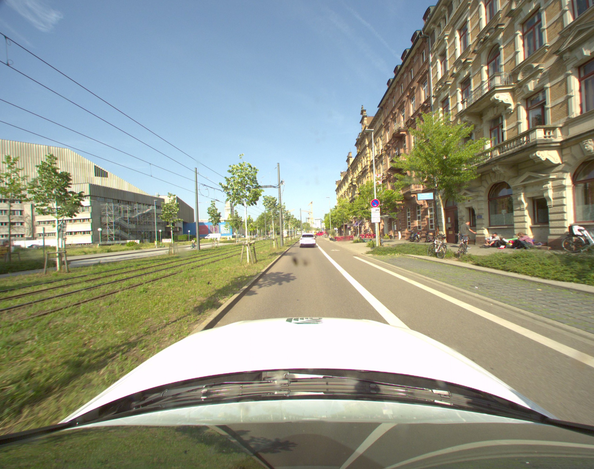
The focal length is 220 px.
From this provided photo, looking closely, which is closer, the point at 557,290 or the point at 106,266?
the point at 557,290

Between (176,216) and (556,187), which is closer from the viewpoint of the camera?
(556,187)

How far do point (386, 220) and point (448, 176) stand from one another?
2374 cm

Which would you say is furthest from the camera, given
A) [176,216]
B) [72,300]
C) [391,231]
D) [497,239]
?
[391,231]

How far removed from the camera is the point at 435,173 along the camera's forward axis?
11125mm

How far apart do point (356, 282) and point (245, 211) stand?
6.89 metres

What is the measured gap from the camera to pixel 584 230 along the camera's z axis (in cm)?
858

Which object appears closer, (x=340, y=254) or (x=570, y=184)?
(x=570, y=184)

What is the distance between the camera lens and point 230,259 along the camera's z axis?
47.7 feet

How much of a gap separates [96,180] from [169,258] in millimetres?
88107

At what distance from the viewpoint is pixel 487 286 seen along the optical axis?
5771mm

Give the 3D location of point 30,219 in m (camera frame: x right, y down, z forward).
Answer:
(-68.52, -3.37, 56.24)

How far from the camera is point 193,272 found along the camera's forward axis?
9.55 metres

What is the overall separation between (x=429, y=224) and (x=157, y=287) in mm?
22457

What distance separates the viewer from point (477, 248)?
12.6 metres

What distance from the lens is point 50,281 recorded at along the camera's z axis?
362 inches

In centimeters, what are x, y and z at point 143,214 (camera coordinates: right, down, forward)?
(-4986, -586, 7041)

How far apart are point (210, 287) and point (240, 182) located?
20.8 ft

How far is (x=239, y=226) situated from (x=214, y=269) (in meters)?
32.3

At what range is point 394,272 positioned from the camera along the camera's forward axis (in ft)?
27.4

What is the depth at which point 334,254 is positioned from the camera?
52.5ft

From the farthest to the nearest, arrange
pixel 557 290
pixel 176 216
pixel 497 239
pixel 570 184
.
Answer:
pixel 176 216
pixel 497 239
pixel 570 184
pixel 557 290

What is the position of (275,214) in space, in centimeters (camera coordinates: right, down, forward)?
(-251, -176, 2134)
